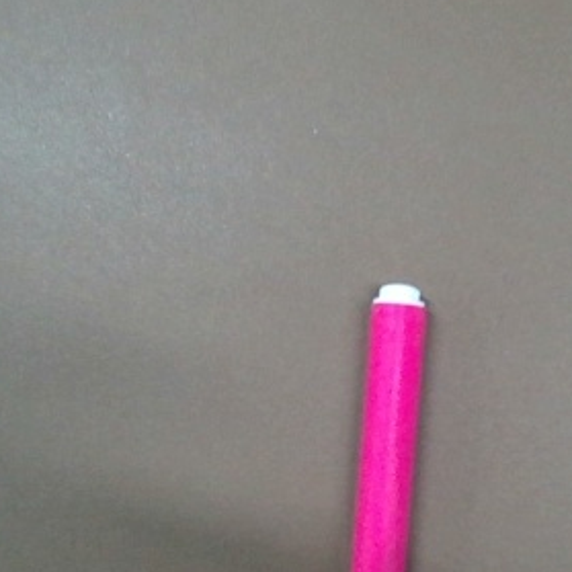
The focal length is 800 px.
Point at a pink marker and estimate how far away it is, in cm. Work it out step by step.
Location: (396, 355)
Opposite edges: (354, 515), (408, 519)
Size in the image = √((408 - 354)² + (519 - 515)²) = 54 px
Physical size ≈ 1.5 cm
Depth = focal length × physical size / size in the image = 800 × 1.5 / 54 = 22.2 cm
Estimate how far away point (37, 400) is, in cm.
24.8
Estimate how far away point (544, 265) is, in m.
0.237
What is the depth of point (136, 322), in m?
0.247
